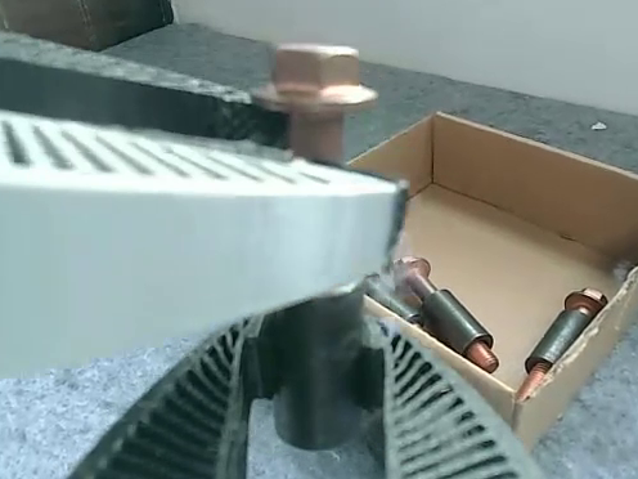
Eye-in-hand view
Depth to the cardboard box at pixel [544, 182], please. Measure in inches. 12.4 inches.
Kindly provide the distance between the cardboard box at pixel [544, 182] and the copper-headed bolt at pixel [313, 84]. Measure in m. About 0.248 metres.
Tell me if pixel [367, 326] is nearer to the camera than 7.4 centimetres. No.
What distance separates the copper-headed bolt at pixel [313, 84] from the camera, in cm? About 10.1 centimetres.
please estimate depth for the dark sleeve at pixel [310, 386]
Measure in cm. The depth is 11.2 centimetres.
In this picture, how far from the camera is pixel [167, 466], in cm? Looks like 8.4 centimetres.
